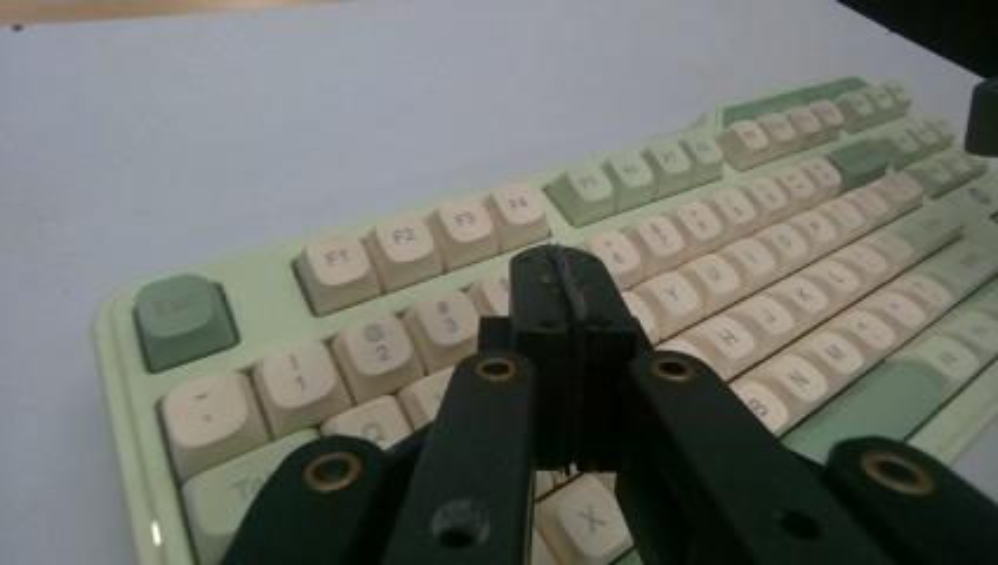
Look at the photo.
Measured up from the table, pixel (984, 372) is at 24 millimetres.
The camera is 141 millimetres above the table.
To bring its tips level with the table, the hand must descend 57 millimetres.
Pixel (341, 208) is 0 millimetres above the table.
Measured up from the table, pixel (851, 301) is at 26 millimetres.
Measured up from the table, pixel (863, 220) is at 29 millimetres.
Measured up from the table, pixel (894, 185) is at 32 millimetres.
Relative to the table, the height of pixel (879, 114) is 35 millimetres.
